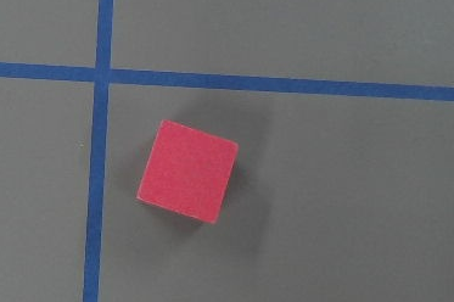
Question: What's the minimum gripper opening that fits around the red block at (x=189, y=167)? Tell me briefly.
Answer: The real-world width of the red block at (x=189, y=167) is close to 5.0 cm.

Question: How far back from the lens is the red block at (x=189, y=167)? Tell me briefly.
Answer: Relative to the camera, the red block at (x=189, y=167) sits at a depth of 33.7 cm.

